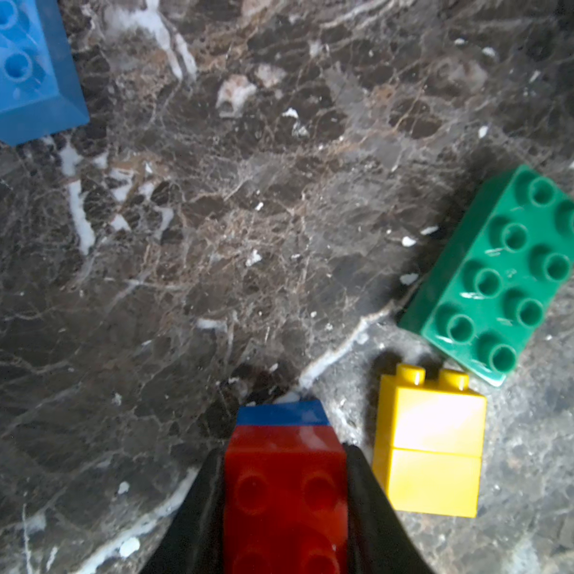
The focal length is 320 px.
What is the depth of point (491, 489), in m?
0.12
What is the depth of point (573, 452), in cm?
12.5
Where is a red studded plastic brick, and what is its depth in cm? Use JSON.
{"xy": [283, 463], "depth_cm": 8.0}
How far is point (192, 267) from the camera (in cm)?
12.3
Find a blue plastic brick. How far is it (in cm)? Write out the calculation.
Position in the image: (303, 413)
Endpoints: (237, 414), (324, 412)
Apparent size = √((324 − 237)² + (414 − 412)²) = 87 px
True size ≈ 3.0 cm
Distance from the camera = focal length × true size / apparent size = 320 × 3.0 / 87 = 11.0 cm
